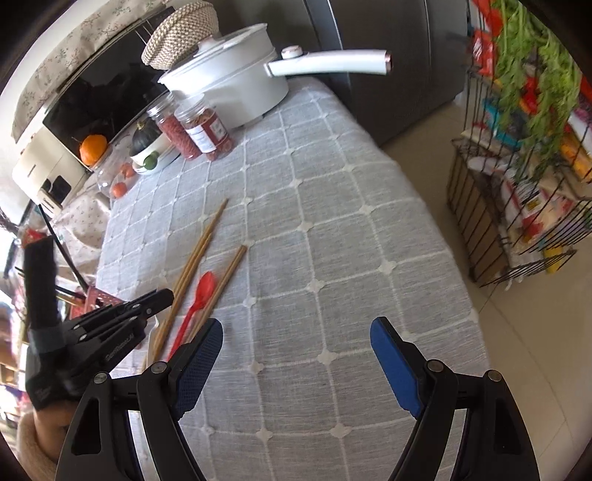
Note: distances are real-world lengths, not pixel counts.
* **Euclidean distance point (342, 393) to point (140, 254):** 36.9 cm
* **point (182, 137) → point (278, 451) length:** 48.3 cm
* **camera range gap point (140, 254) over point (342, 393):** 15.8 cm
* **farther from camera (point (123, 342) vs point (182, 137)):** Point (182, 137)
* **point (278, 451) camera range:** 15.6 cm
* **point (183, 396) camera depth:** 6.4 cm
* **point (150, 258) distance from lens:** 31.2 cm
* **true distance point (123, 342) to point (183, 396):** 8.9 cm
